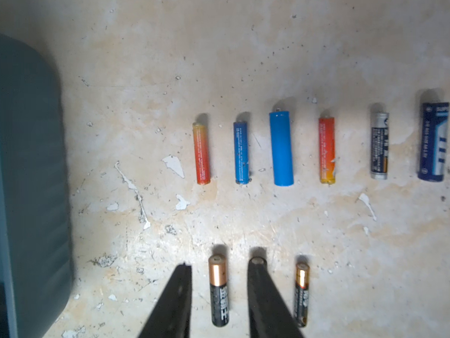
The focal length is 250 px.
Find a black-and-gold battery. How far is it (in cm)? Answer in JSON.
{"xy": [217, 261], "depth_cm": 18.8}
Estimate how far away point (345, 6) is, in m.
0.17
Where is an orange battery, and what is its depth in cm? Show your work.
Location: (327, 141)
Endpoints: (326, 118), (327, 183)
Apparent size = √((327 − 326)² + (183 − 118)²) = 65 px
Real size ≈ 4.2 cm
Depth = focal length × real size ÷ apparent size = 250 × 4.2 ÷ 65 = 16.2 cm
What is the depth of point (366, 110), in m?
0.17
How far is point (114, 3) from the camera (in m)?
0.19
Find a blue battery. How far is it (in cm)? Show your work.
Location: (435, 110)
Endpoints: (431, 181), (435, 103)
Apparent size = √((435 − 431)² + (181 − 103)²) = 78 px
Real size ≈ 4.7 cm
Depth = focal length × real size ÷ apparent size = 250 × 4.7 ÷ 78 = 15.1 cm
